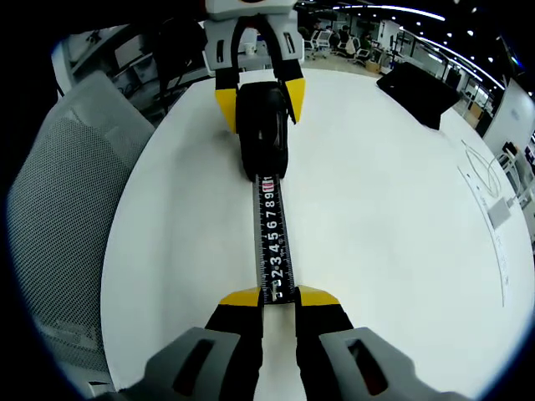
(1) teleop here, will the tape measure at <276, 273> fit between the pads at 2 inches open?
Solution: Yep.
(2) How far away does the tape measure at <276, 273> sit from the point where this was shot? I need it in inches. Don't use digits.
Solution: Five inches.
